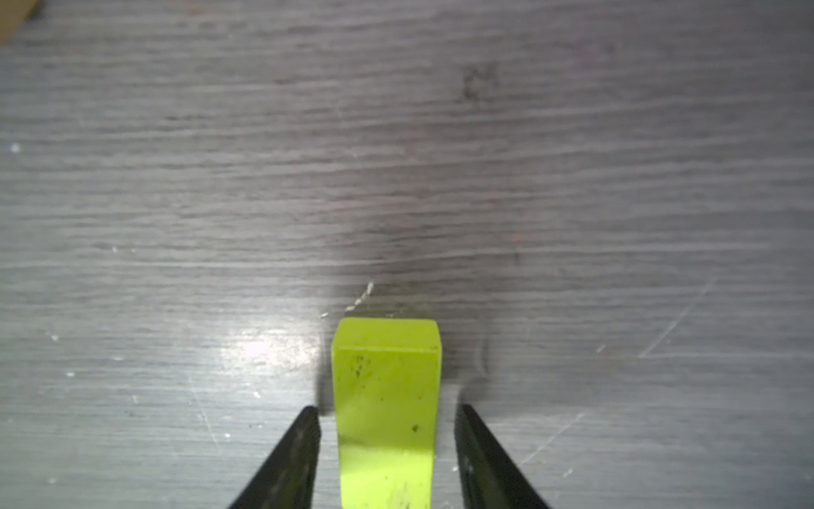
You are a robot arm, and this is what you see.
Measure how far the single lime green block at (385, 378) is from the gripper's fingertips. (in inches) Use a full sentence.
The separation between the fingertips and the single lime green block at (385, 378) measures 1.2 inches.
